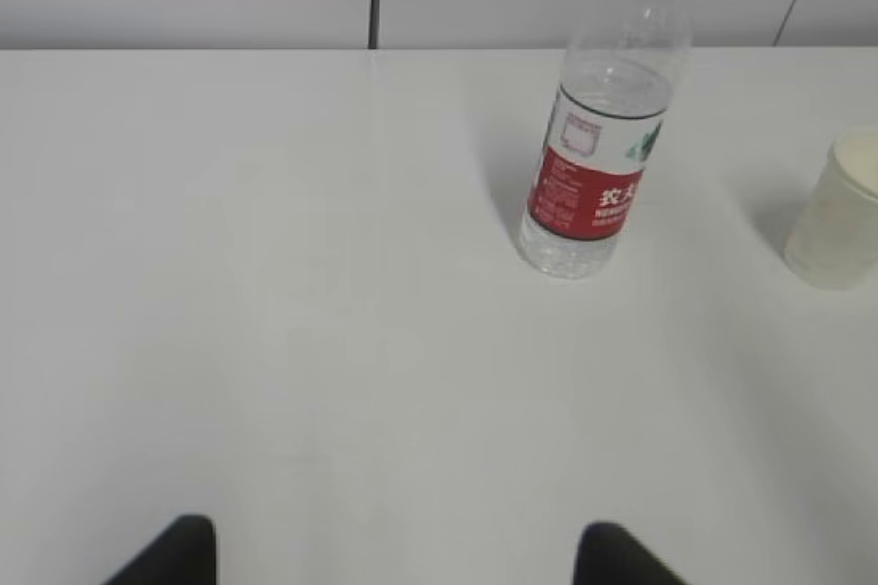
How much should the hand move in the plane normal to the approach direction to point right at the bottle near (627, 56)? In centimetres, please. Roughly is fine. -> Right 12 cm / up 7 cm
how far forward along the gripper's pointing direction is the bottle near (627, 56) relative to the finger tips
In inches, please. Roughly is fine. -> 13 in
